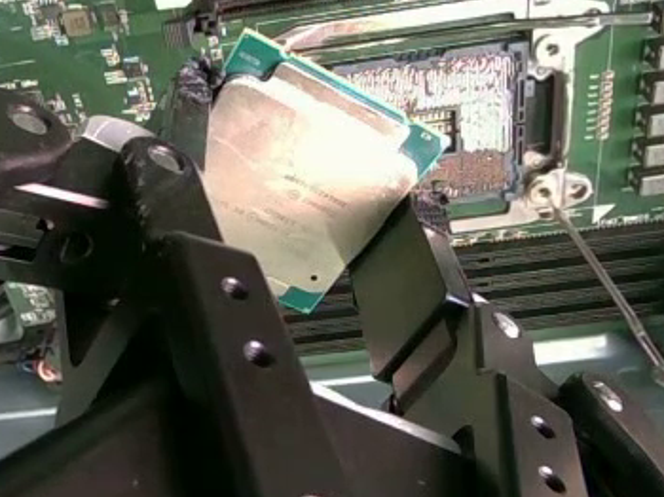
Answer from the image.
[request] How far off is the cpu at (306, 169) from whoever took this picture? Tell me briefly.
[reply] 14.1 centimeters from the camera.
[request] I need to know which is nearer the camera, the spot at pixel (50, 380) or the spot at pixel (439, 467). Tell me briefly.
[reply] Should be the spot at pixel (439, 467).
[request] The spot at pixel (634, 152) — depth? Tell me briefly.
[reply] Maybe 23.6 centimeters.
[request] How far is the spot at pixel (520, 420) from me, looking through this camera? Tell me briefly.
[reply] The spot at pixel (520, 420) sits about 10.0 centimeters away.
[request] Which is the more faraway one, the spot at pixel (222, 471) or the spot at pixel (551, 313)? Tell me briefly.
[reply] Looks like the spot at pixel (551, 313).
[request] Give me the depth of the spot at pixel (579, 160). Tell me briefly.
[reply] Its depth is about 23.6 centimeters.
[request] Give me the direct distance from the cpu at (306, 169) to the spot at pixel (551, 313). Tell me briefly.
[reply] About 15.9 centimeters, straight-line.
